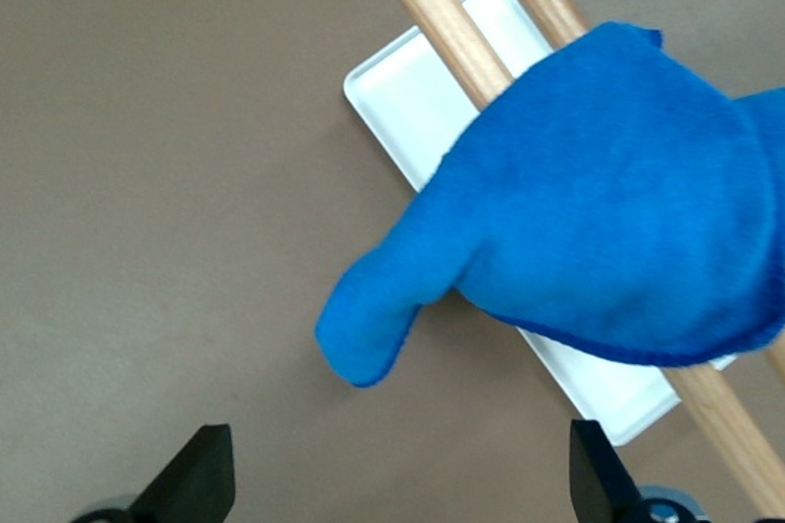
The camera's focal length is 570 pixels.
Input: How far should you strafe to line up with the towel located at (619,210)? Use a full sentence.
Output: I need to move sideways to line up with the towel located at (619,210), and the move is 58 mm to the right.
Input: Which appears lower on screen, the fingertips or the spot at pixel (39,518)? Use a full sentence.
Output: The spot at pixel (39,518) is lower in the picture.
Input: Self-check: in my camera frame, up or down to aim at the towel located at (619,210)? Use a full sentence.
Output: In the wrist camera frame, the gripper points at the towel located at (619,210) by going up.
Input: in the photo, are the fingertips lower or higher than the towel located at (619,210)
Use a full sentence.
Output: The fingertips are lower in the photo.
